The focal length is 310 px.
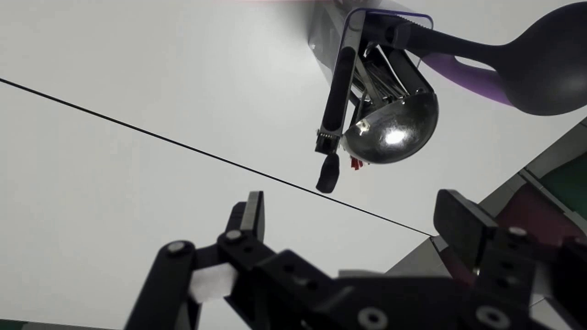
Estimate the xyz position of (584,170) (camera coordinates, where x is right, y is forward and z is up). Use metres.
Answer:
(1.044, 1.111, -0.020)

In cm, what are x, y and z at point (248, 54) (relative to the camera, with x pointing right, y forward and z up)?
(-6.5, 50.3, 17.7)

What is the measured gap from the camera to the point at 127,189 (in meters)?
0.635

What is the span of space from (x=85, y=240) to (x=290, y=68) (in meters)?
0.597

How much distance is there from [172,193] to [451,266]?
1.231 metres

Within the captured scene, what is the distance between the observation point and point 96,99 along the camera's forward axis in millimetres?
510

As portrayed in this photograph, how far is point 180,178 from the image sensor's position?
63.7cm

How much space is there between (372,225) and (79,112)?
2.282 feet

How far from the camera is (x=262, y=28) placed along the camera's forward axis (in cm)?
48.1

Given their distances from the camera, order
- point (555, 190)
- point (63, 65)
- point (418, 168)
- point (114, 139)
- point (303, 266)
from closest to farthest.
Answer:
point (303, 266), point (63, 65), point (114, 139), point (418, 168), point (555, 190)

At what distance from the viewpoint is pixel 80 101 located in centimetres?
50.8

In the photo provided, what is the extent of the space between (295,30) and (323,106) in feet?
0.482

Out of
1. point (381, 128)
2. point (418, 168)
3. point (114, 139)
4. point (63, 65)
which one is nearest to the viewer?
point (381, 128)

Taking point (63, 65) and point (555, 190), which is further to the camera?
point (555, 190)

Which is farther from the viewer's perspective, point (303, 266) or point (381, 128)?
point (381, 128)

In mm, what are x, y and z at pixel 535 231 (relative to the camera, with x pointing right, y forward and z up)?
(896, 1141, -242)

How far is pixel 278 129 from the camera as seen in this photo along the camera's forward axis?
1.966ft

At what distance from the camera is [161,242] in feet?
2.459

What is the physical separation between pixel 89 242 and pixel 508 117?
963 millimetres

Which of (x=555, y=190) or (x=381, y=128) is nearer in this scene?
(x=381, y=128)

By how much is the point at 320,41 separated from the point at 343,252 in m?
0.614

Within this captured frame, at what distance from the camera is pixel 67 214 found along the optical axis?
0.651m

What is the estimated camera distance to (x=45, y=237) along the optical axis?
0.683 metres
